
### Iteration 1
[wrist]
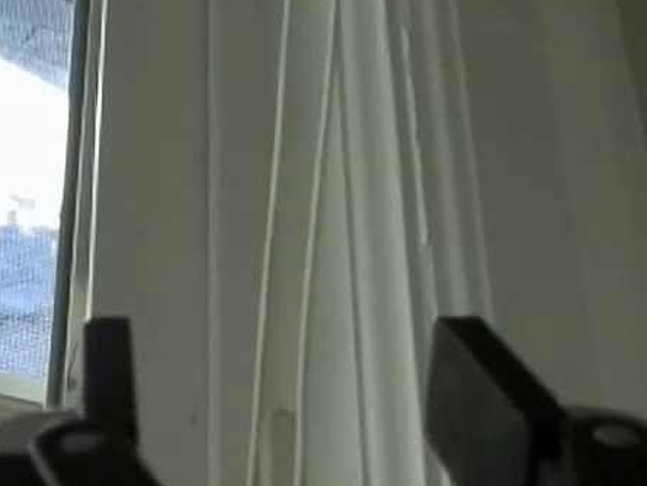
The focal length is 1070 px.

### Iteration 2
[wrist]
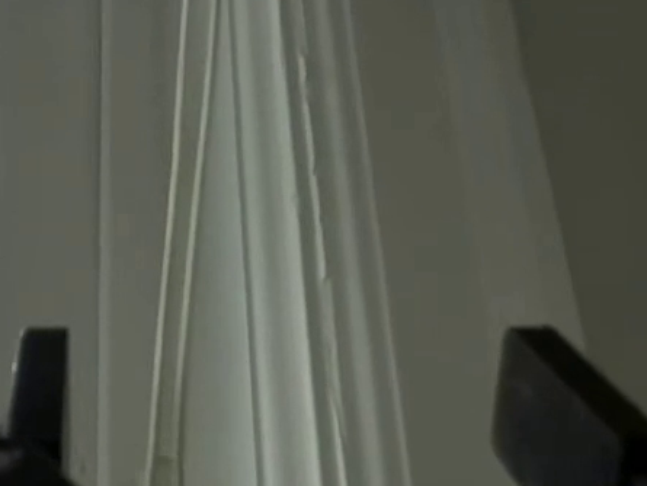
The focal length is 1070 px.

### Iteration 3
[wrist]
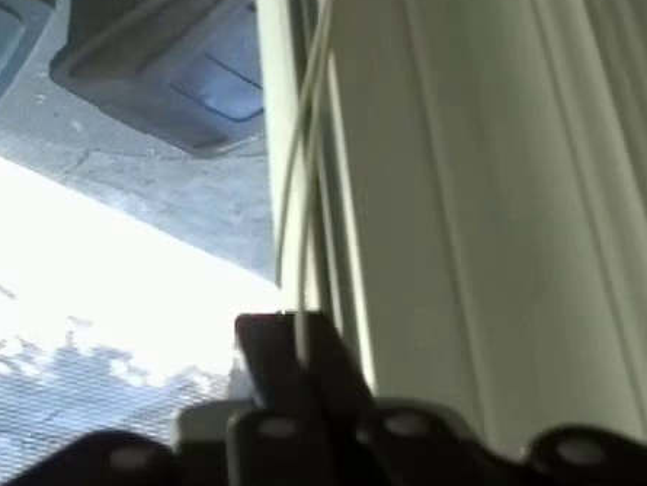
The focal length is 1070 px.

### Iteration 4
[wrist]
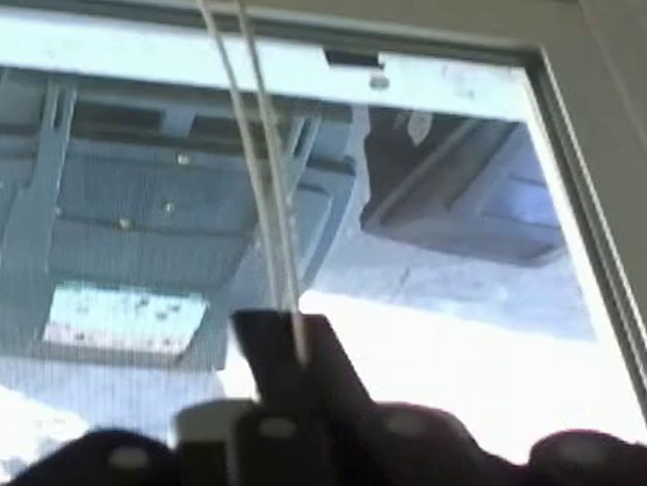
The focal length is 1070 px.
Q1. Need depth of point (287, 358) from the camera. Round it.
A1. ~15 cm

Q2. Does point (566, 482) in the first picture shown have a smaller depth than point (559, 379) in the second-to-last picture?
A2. yes

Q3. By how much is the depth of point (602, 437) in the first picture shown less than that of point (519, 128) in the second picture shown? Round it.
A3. 21 cm

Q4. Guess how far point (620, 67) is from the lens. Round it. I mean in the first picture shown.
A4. ~37 cm

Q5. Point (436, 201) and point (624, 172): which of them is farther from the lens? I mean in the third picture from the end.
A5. point (624, 172)

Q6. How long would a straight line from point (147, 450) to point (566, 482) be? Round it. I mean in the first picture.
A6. ~16 cm

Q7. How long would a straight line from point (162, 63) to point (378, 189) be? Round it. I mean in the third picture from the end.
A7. ~8 cm

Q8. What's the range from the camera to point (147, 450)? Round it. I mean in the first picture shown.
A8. ~26 cm

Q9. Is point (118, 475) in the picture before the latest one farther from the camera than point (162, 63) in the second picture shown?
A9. no

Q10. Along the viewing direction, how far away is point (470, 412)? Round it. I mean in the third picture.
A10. ~30 cm

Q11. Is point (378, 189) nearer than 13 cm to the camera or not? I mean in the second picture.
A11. no

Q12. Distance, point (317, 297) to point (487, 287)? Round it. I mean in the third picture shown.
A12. ~5 cm

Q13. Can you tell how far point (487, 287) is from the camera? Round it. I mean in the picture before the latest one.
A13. ~33 cm

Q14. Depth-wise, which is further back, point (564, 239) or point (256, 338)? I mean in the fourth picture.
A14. point (564, 239)

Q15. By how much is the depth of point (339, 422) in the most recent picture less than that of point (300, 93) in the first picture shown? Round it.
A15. 18 cm

